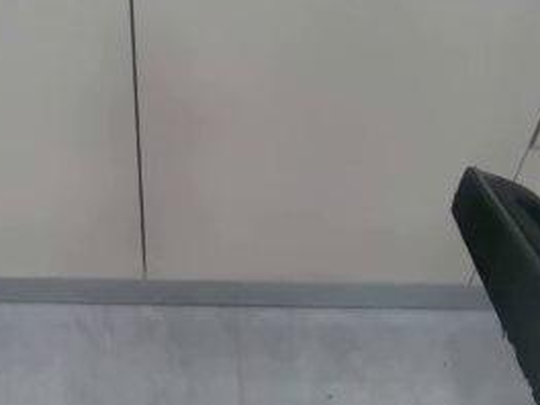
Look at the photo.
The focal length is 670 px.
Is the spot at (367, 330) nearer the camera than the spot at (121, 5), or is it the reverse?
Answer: The spot at (121, 5)
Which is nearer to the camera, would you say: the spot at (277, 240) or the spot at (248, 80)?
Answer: The spot at (248, 80)
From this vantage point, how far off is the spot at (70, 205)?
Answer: 76 centimeters
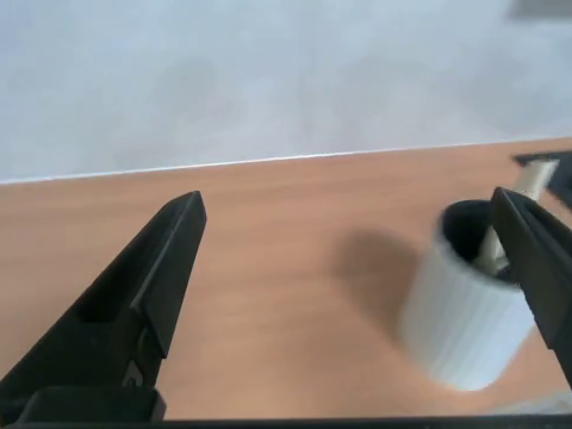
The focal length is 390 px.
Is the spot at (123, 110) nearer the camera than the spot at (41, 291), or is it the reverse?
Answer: The spot at (41, 291)
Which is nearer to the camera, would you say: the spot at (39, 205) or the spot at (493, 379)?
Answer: The spot at (493, 379)
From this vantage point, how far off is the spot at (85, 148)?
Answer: 80 centimeters
